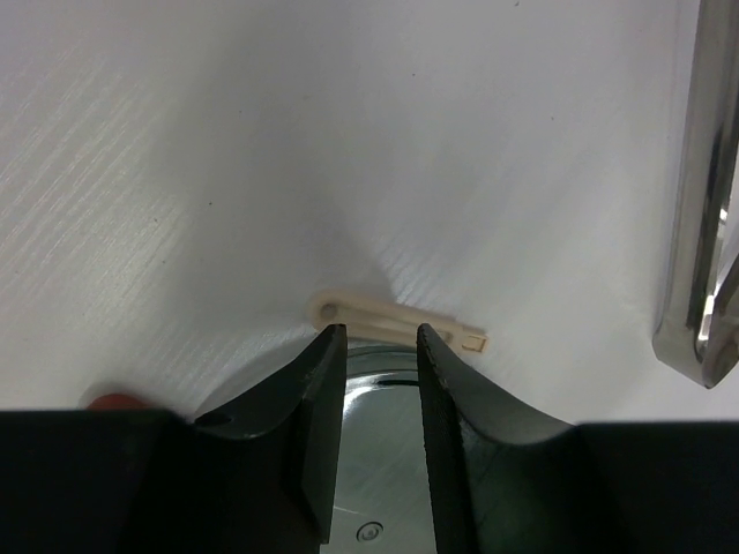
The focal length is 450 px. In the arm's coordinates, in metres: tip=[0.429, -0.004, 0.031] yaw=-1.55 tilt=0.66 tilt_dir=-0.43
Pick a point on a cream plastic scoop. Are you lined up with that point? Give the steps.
Cream plastic scoop: pixel (371, 320)
Going straight down, the gripper lands at: (368, 323)
Error right in the image ≈ 0.001 m
Error up in the image ≈ 0.001 m
Image right, in the arm's axes = (cos(yaw), sin(yaw)) = (cos(-1.55), sin(-1.55)) = (0.021, -1.000)
Image up, in the arm's axes = (-sin(yaw), cos(yaw)) = (1.000, 0.021)
Move = error right × image right + error up × image up = 0.001 × (0.021, -1.000) + 0.001 × (1.000, 0.021) = (0.001, -0.001) m
Target = tip + move = (0.429, -0.004) + (0.001, -0.001) = (0.430, -0.005) m
Length of the move = √(0.001² + (-0.001)²) = 0.001 m
Lined up (within 0.02 m)? 0.001 < 0.02, so yes
